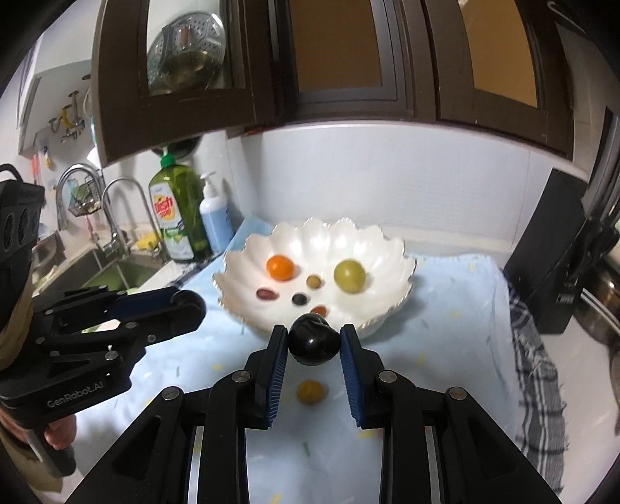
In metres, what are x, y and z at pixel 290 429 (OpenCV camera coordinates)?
(-0.023, 0.159, 0.195)

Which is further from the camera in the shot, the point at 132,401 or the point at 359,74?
the point at 359,74

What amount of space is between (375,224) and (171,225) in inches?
16.27

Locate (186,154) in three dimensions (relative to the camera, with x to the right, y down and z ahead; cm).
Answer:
(-29.9, -26.5, 46.1)

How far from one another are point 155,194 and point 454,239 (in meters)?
0.60

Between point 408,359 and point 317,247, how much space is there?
26.0 centimetres

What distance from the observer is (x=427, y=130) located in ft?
1.01

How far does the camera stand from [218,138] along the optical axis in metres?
0.42

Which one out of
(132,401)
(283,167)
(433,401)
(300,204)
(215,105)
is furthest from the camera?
(300,204)

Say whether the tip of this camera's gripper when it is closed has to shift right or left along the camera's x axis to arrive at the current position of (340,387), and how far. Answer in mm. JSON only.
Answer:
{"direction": "right", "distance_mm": 27}

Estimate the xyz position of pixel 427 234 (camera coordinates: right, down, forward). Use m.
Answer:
(0.211, -0.060, 0.405)

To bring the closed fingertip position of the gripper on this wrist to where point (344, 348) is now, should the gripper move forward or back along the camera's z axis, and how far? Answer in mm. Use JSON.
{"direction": "back", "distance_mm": 24}

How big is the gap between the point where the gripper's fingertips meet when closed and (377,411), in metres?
0.07

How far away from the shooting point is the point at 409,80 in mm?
354

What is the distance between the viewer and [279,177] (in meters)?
0.44

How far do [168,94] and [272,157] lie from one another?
23.8 centimetres

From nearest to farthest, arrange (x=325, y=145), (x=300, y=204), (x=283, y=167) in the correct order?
1. (x=325, y=145)
2. (x=283, y=167)
3. (x=300, y=204)

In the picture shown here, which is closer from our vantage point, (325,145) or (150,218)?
(325,145)

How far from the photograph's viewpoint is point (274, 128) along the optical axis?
0.41 metres

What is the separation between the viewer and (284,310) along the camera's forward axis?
337mm

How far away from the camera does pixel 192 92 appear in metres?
0.24

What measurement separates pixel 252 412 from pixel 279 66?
621mm

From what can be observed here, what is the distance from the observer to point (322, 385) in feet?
0.77

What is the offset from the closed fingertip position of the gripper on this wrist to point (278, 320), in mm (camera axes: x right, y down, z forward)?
(-49, 37, 189)

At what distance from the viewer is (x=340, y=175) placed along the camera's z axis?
403 millimetres

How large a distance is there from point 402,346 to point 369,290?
4.15 inches
